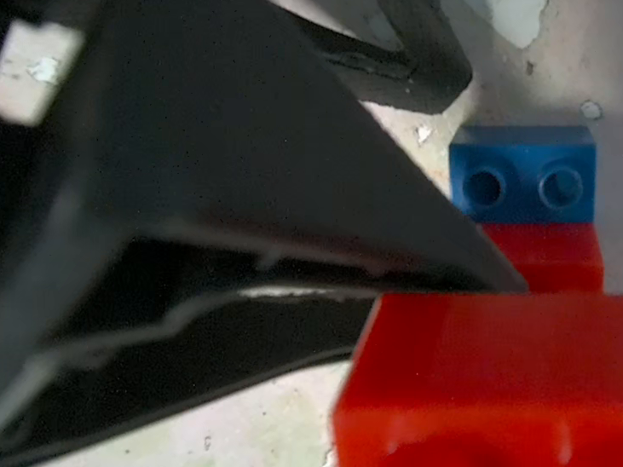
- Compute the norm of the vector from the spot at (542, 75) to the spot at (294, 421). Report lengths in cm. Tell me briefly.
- A string stretched from the spot at (542, 75) to the spot at (294, 421) would measure 11.6 cm.
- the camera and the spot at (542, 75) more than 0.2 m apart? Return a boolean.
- false
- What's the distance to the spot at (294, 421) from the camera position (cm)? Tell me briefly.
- The camera sees the spot at (294, 421) at a depth of 18.1 cm.
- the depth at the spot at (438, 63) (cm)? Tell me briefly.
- The z-distance from the camera to the spot at (438, 63) is 11.8 cm.
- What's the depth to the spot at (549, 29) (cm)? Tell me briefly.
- The camera is separated from the spot at (549, 29) by 12.1 cm.
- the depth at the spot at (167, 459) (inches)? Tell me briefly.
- The camera sees the spot at (167, 459) at a depth of 7.8 in.
